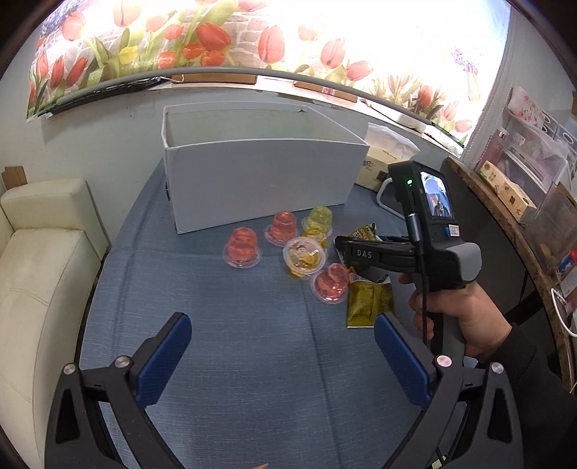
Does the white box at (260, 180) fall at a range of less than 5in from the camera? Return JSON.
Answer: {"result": false}
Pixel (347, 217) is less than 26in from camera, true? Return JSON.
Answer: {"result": true}
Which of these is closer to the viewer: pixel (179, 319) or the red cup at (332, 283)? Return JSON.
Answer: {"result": "pixel (179, 319)"}
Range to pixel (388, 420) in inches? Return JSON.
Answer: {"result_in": 6.3}
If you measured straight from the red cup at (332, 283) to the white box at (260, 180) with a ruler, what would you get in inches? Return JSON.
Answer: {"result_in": 5.9}
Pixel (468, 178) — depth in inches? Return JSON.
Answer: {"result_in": 19.6}
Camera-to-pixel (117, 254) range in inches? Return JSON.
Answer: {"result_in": 8.7}
